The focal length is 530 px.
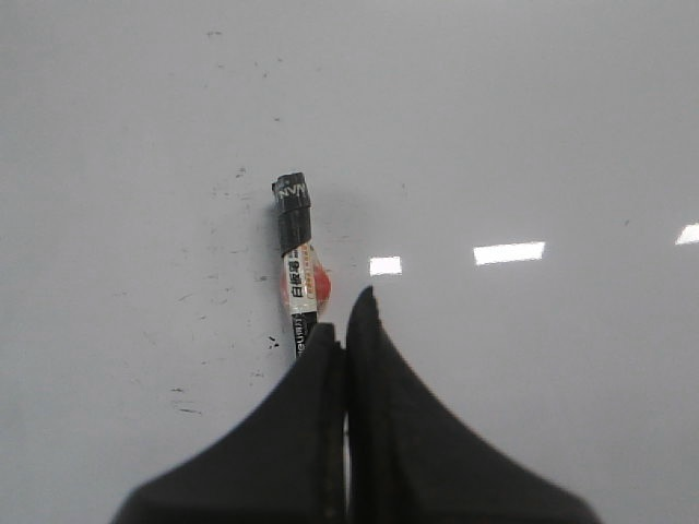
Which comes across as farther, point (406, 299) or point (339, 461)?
point (406, 299)

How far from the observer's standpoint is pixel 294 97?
342 mm

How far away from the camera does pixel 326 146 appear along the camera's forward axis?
13.33 inches

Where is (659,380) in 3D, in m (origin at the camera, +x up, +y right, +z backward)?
(-0.086, 0.186, -0.325)

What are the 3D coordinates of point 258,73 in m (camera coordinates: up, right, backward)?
(0.105, -0.059, -0.343)

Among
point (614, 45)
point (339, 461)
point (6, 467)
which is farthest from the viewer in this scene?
point (614, 45)

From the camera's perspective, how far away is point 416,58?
0.348 meters

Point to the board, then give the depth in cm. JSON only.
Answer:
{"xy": [524, 131], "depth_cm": 34.5}

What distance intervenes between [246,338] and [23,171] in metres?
0.171

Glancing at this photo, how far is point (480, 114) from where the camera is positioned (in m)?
0.345

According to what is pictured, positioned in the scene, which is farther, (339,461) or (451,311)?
(451,311)

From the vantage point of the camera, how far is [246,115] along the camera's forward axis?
339 millimetres

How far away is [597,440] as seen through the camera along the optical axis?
321 millimetres

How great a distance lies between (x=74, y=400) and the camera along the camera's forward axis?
1.038 ft

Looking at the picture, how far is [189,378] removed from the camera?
12.56 inches

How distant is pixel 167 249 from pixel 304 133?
0.363 feet

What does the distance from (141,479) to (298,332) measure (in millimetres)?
129
